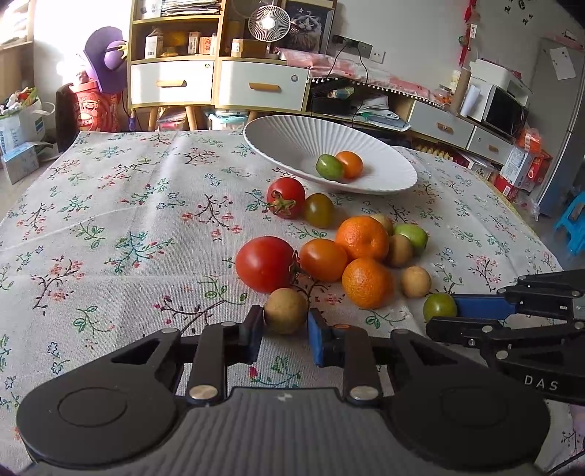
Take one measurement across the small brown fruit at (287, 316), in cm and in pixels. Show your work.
Physical size ≈ 2.6 cm
Edges: (284, 288), (289, 334)
Size in pixels = √((289 − 284)² + (334 − 288)²) = 46 px
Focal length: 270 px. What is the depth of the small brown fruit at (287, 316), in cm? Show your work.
Depth = focal length × physical size / size in pixels = 270 × 2.6 / 46 = 15.3 cm
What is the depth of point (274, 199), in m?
0.229
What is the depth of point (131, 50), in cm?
73.3
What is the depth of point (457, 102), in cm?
109.3
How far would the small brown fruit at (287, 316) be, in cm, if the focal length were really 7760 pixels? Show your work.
Depth = focal length × physical size / size in pixels = 7760 × 2.6 / 46 = 438.6 cm
